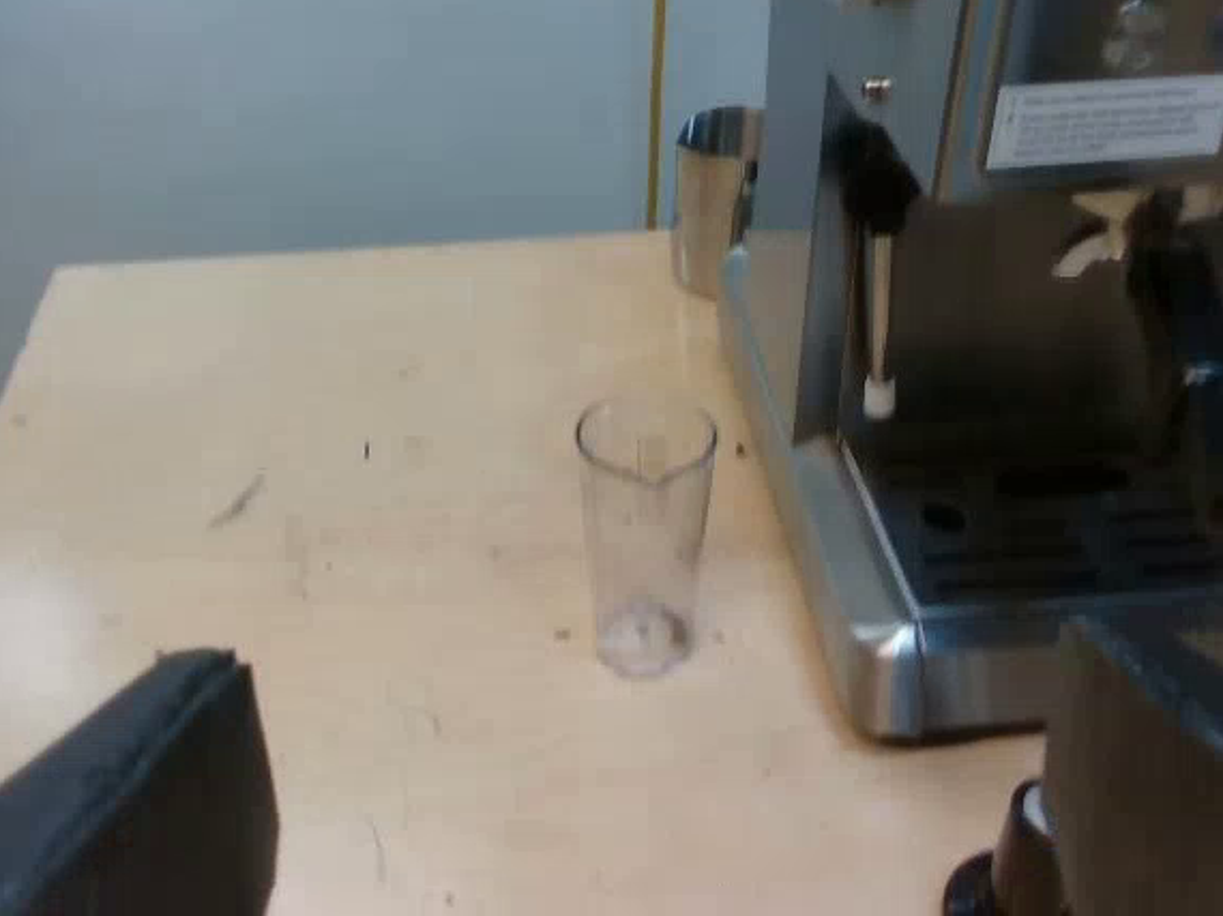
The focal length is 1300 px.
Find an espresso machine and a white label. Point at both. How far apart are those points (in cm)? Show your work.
Espresso machine: at (1011, 292), depth ~ 52.4 cm
White label: at (1168, 116), depth ~ 37.0 cm
Difference across the image ~ 3.3 cm
Depth difference = 52.4 - 37.0 = 15.4 cm
Straight-line distance = sqrt(difference across the image**2 + depth difference**2) = sqrt(3.3**2 + 15.4**2) = 15.7 cm
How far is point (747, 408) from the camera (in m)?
0.646
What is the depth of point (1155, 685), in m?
0.099
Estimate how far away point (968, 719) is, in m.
0.481
